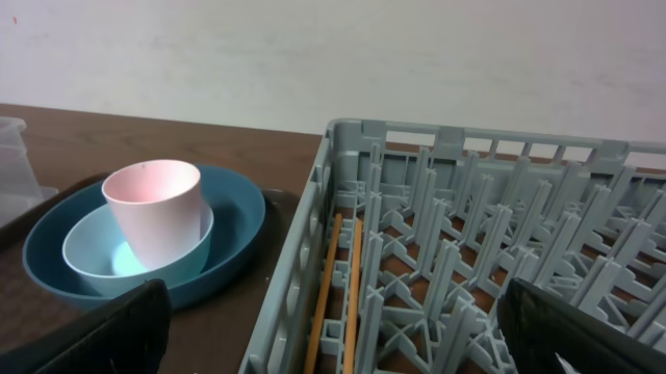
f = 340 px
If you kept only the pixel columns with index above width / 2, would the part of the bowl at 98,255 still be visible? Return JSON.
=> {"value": "no"}
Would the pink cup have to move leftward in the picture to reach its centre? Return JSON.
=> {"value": "no"}
